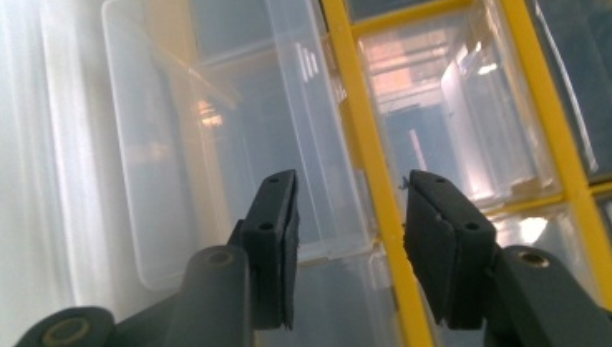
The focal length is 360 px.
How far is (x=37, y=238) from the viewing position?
0.390 feet

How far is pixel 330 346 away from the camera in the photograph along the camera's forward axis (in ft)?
0.638

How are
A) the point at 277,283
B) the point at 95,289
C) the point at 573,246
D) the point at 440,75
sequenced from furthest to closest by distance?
the point at 440,75 > the point at 573,246 > the point at 95,289 > the point at 277,283

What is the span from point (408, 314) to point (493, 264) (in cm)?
12.5

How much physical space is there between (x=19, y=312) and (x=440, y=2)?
235 mm

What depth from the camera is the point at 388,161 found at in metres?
0.200

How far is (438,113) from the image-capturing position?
0.204 metres

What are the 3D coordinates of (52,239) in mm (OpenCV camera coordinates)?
(-85, 22, 124)

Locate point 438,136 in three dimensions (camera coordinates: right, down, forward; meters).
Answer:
(0.075, -0.021, 0.201)

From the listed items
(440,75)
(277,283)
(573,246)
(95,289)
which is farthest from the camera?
(440,75)

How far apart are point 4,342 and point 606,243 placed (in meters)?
0.240

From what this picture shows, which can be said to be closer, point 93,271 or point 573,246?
point 93,271

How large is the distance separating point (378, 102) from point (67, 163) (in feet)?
0.503

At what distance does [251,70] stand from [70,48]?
7.9 cm

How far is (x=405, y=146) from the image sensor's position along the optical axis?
0.202 m

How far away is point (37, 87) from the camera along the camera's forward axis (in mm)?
134

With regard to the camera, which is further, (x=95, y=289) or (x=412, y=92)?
(x=412, y=92)

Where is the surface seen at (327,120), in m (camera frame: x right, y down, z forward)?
(0.006, -0.013, 0.091)

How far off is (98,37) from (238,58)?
6.5 cm

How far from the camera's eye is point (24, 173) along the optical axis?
4.76 inches

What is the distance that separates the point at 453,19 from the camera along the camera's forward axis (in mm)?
207

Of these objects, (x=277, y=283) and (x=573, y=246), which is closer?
(x=277, y=283)

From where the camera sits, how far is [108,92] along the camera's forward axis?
0.567 feet
